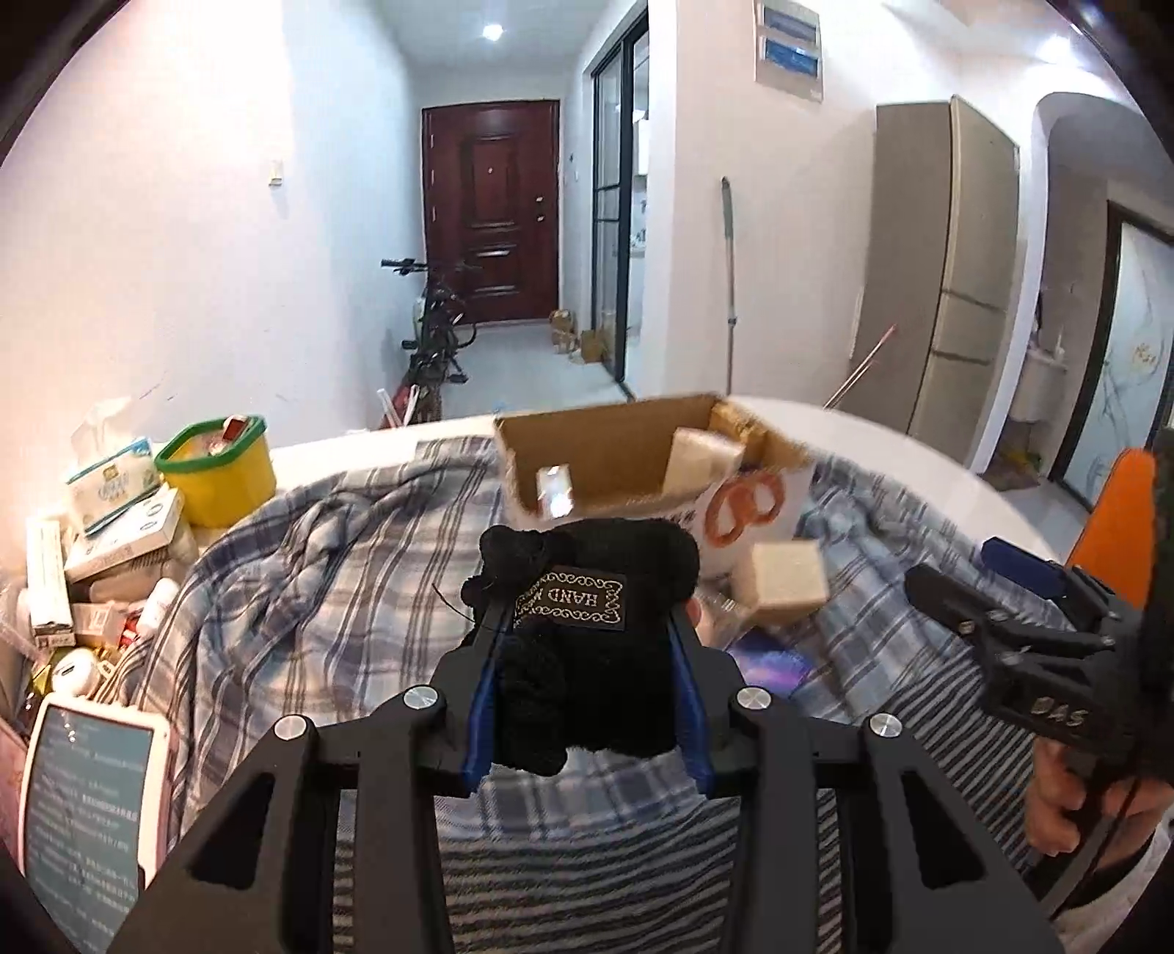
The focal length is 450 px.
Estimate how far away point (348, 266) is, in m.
1.559
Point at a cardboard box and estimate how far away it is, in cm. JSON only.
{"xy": [617, 448], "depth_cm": 39.6}
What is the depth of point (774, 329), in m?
1.639
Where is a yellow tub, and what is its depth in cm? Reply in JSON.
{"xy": [221, 488], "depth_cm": 34.9}
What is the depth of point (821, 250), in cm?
147.3
